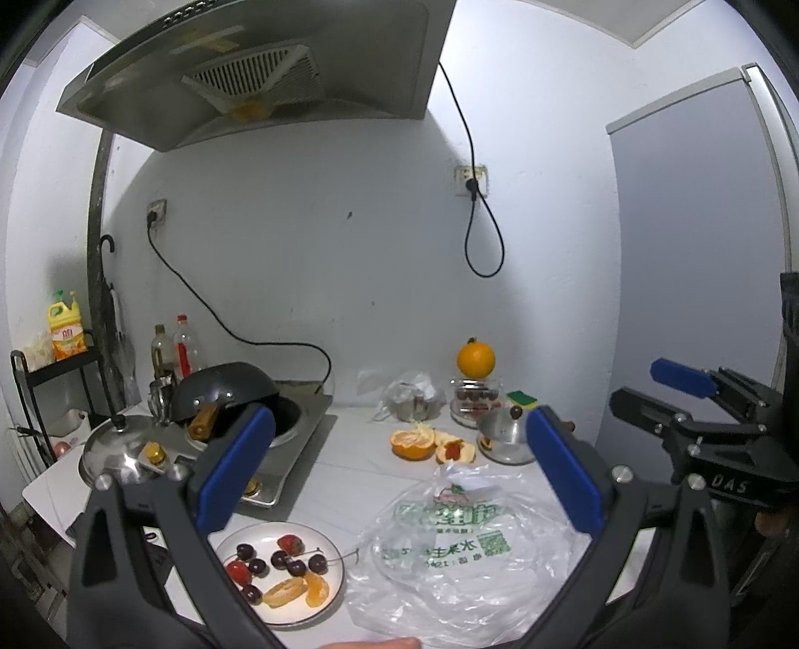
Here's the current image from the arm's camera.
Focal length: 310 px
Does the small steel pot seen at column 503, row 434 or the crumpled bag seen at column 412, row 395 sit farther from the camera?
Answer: The crumpled bag
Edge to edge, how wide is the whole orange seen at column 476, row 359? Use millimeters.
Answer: Roughly 94 mm
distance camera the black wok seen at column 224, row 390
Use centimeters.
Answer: Roughly 57.3 cm
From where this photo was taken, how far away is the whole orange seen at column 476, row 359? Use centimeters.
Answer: Roughly 70.4 cm
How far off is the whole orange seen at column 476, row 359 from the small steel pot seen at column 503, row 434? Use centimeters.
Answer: Roughly 19.3 cm
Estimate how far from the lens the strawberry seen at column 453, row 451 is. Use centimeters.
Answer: Roughly 58.9 cm
